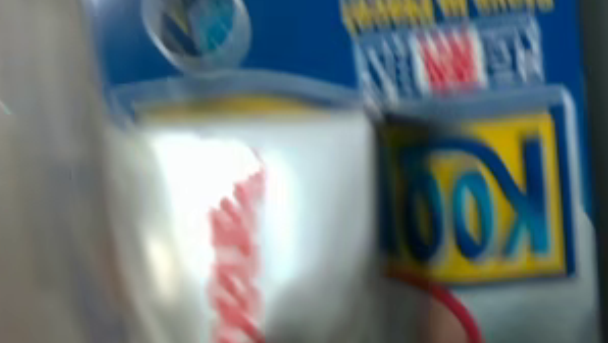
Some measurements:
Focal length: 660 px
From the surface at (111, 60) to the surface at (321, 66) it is 0.044 m.
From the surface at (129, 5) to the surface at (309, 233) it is 0.062 m.
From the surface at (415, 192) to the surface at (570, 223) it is 0.033 m.
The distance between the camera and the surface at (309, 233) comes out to 0.117 m.
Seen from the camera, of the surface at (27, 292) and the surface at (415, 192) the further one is the surface at (27, 292).
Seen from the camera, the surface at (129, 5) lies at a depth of 0.138 m.
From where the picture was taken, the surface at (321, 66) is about 0.136 m away.
